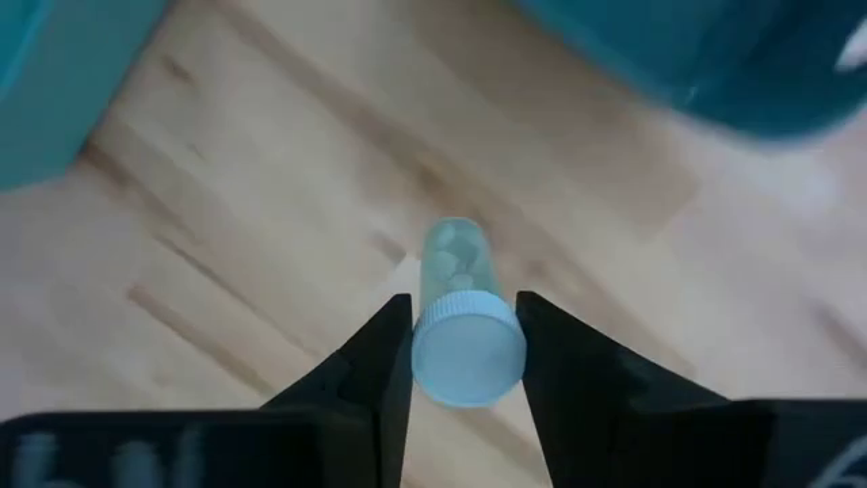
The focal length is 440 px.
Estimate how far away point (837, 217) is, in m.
0.23
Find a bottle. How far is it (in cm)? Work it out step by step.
Pixel: (468, 340)
Edges: (421, 313), (514, 313)
Apparent span = 514 − 421 = 93 px
Actual span ≈ 2.0 cm
Depth = focal length × actual span ÷ apparent span = 440 × 2.0 ÷ 93 = 9.5 cm
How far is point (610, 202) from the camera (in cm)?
23.2
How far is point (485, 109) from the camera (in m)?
0.22
